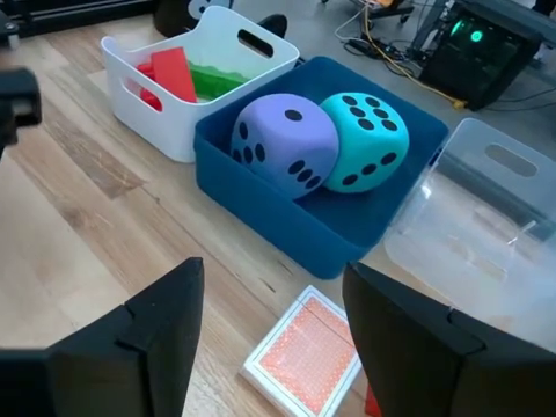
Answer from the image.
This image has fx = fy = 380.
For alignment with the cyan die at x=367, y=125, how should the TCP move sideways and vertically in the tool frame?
right by 4.4in, up by 0.2in
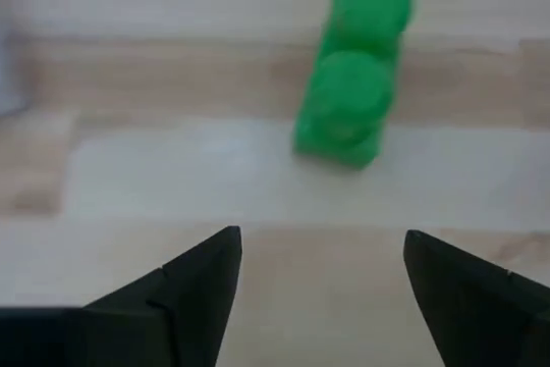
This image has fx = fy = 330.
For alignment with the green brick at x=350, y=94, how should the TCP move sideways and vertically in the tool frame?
right by 0.3in, up by 1.8in
